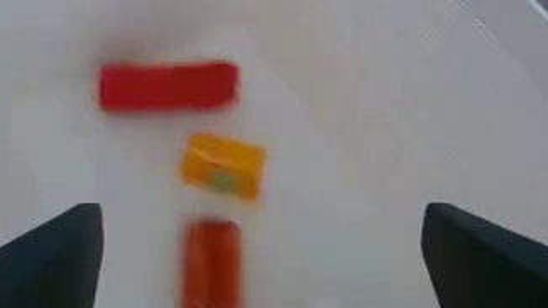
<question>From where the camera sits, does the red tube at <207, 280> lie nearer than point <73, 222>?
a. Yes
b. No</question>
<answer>b</answer>
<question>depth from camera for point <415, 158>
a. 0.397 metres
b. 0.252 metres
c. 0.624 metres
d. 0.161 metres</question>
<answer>a</answer>
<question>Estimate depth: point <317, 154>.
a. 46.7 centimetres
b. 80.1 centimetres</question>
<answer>a</answer>
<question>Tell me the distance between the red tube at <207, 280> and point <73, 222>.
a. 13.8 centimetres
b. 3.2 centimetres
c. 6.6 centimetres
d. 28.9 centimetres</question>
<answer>d</answer>
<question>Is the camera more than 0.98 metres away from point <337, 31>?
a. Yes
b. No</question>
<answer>b</answer>
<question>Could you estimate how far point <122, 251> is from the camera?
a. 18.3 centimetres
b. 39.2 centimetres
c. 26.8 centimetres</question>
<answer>b</answer>
